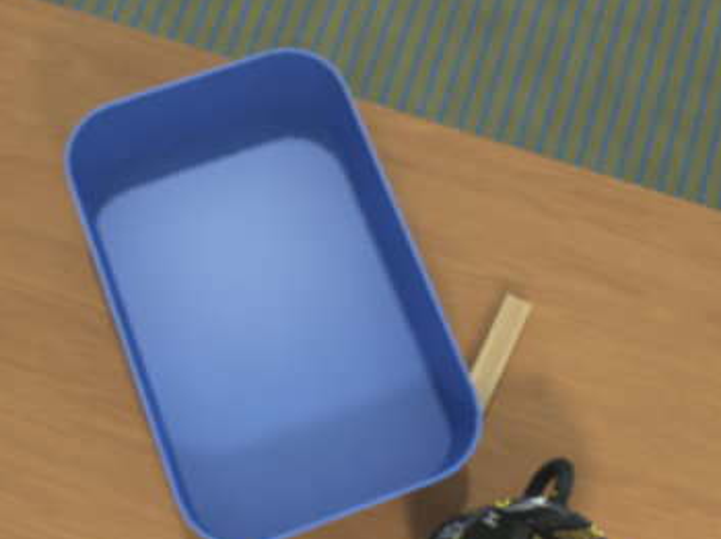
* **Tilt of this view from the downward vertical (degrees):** 18
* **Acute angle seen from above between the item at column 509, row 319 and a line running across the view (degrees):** 65
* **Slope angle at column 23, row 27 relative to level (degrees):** 0
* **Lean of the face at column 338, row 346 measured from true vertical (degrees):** 90
